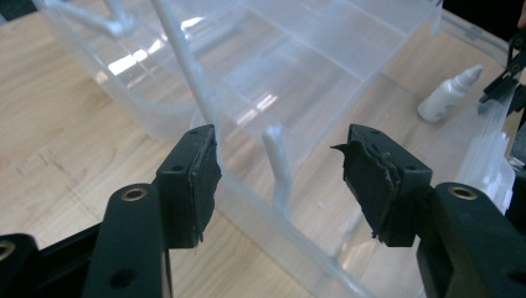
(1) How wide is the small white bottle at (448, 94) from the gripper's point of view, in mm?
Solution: 29 mm
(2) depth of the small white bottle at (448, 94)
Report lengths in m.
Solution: 0.316 m
